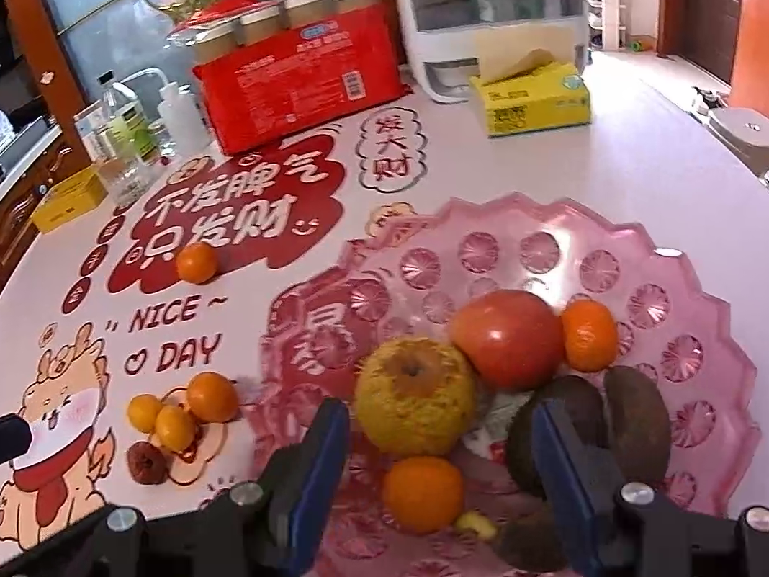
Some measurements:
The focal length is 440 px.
true distance the yellow tissue box seen at (548, 98) to the red apple seen at (508, 332) - 34.8 cm.
the red apple seen at (508, 332) aperture needed - 5.5 cm.
